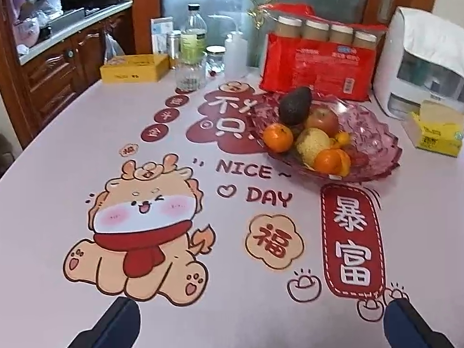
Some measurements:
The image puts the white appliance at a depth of 22.1 in.
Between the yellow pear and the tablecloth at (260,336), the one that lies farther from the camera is the yellow pear.
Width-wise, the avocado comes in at 2.3 in.
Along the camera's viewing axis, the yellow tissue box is 22.5 in out.
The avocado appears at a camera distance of 19.5 in.
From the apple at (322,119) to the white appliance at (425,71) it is 13.5 in.
